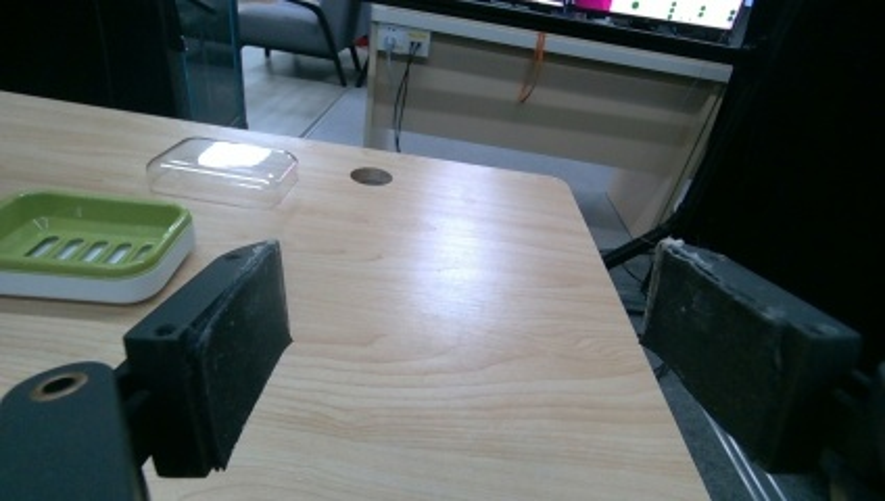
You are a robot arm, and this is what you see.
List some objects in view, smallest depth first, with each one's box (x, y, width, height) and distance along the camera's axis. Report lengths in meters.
- green soap dish: [0, 190, 194, 113]; 0.332 m
- clear plastic lid: [146, 138, 152, 71]; 0.436 m
- white power outlet: [378, 25, 52, 33]; 1.454 m

